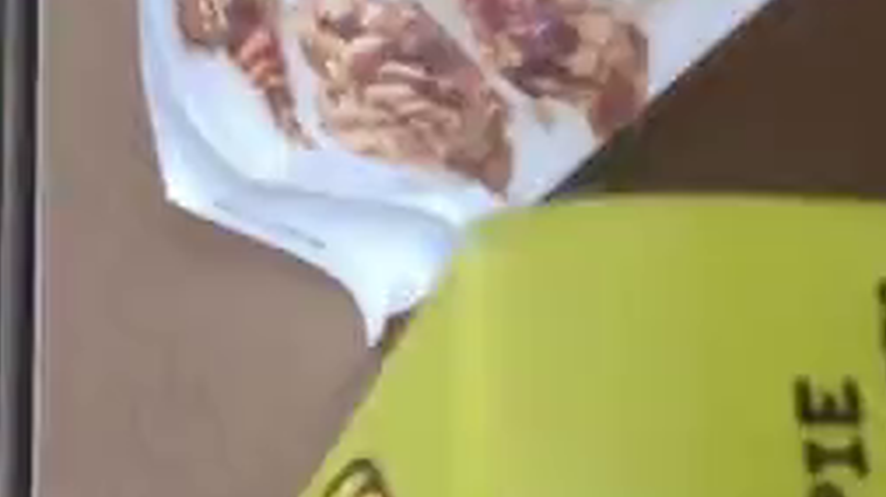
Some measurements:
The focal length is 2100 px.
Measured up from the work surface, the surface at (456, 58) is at sixty-six millimetres.
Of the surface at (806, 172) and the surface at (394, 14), the surface at (806, 172) is lower.
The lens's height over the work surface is two hundred sixty-five millimetres.
